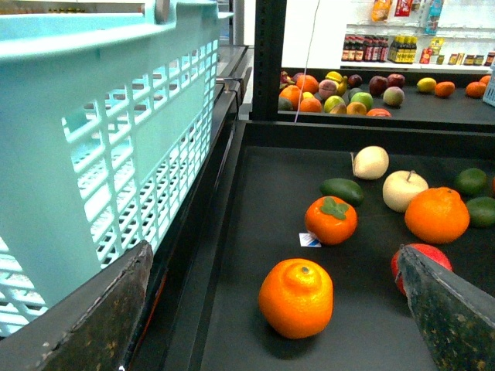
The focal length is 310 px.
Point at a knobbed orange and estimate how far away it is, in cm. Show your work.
Pixel: (295, 297)
Edge pixels: (296, 258), (296, 338)
Size in the image = 338 − 258 = 80 px
Actual size ≈ 9.6 cm
Depth = focal length × actual size / size in the image = 310 × 9.6 / 80 = 37.2 cm
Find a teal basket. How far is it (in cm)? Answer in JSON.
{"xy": [101, 131], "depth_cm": 16.9}
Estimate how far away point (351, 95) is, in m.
1.09
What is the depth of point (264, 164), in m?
0.81
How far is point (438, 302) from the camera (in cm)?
8.0
